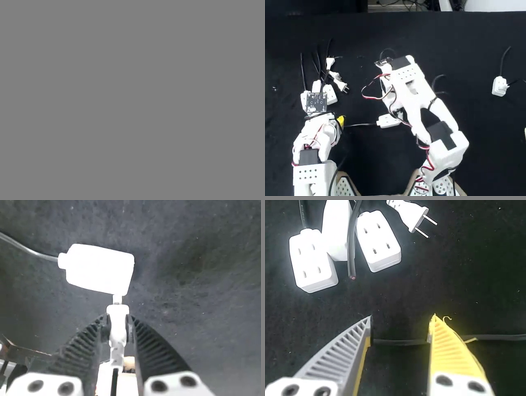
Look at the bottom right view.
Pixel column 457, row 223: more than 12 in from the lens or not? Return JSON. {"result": false}
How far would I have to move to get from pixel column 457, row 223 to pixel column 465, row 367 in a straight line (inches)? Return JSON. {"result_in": 5.7}
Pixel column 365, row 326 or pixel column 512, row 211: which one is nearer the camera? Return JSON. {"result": "pixel column 365, row 326"}
